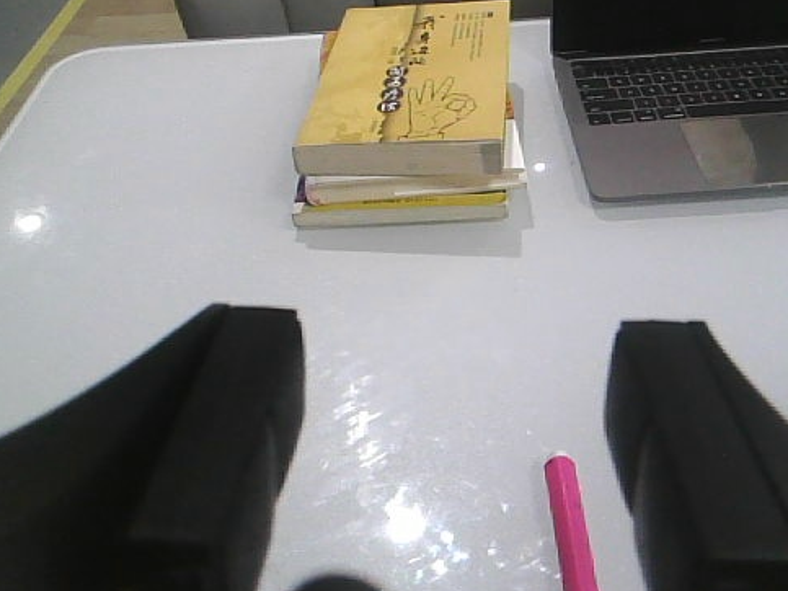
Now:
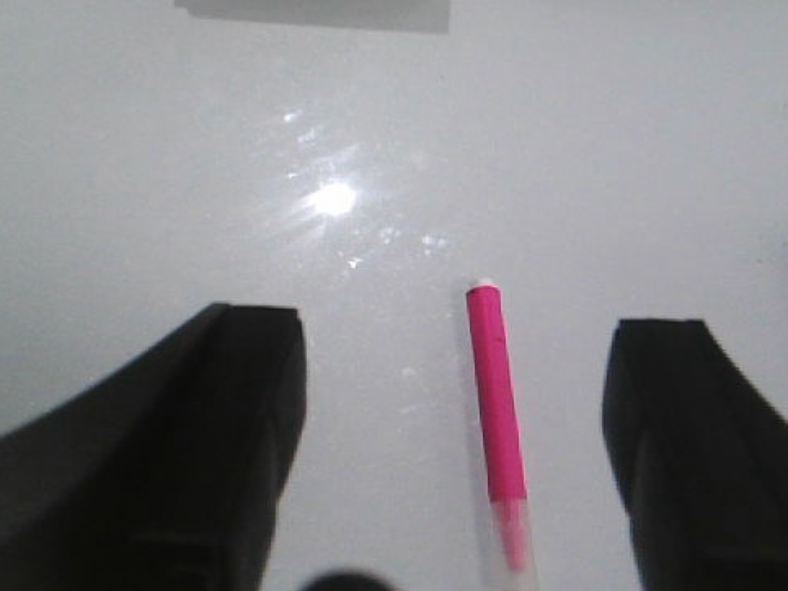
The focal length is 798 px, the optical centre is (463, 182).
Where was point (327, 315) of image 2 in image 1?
[415, 488]
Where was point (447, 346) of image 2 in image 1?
[528, 518]
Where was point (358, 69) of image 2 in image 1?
[444, 284]
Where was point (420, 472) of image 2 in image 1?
out of view
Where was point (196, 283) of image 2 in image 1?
[300, 459]
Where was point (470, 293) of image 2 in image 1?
[548, 463]
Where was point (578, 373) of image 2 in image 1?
hidden
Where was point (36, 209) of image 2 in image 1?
hidden
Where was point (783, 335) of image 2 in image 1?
out of view
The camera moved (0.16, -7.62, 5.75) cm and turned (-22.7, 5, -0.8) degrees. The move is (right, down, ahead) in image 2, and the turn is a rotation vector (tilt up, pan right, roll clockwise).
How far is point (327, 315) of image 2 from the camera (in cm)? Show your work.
Match in image 1: (415, 488)
Lens distortion: small
Corrected for the turn = (415, 488) rotated by (22.7, -5, 0.8) degrees = (347, 158)
Shift in y = 158 - 315 = -157 px
Pixels from centre = 158 - 182 = -24 px
Depth = (focal length × move down - pixels from centre × move ahead) / shift = (798 × (-7.62) - (-24) × 5.75) / (-157) = (-6080.76 - (-138)) / (-157) = -5942.76 / (-157) = 37.9 cm
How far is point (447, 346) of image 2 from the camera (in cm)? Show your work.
Match in image 1: (528, 518)
Lens distortion: small
Corrected for the turn = (528, 518) rotated by (22.7, -5, 0.8) degrees = (453, 184)
Shift in y = 184 - 346 = -162 px
Pixels from centre = 184 - 182 = 2 px
Depth = (focal length × move down - pixels from centre × move ahead) / shift = (798 × (-7.62) - 2 × 5.75) / (-162) = (-6080.76 - 11.5) / (-162) = -6092.26 / (-162) = 37.6 cm
